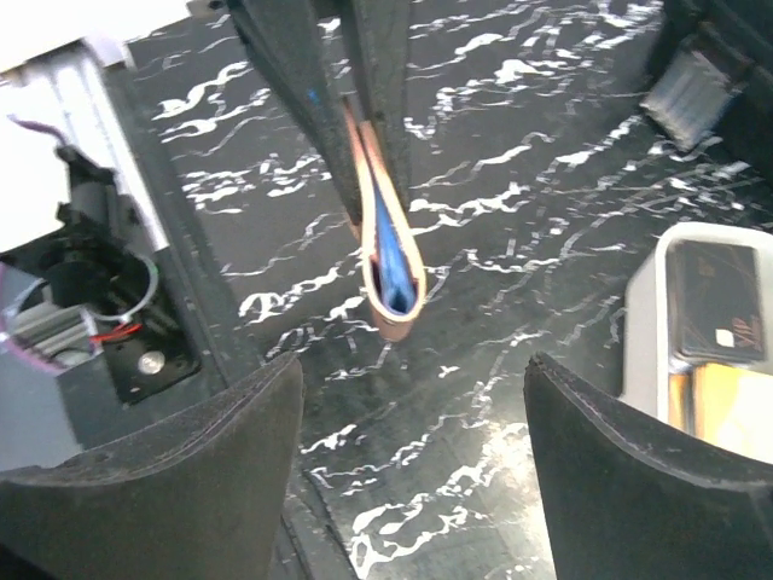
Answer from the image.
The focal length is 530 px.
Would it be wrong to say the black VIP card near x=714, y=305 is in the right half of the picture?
no
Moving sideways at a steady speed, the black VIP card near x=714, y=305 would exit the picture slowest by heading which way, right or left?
left
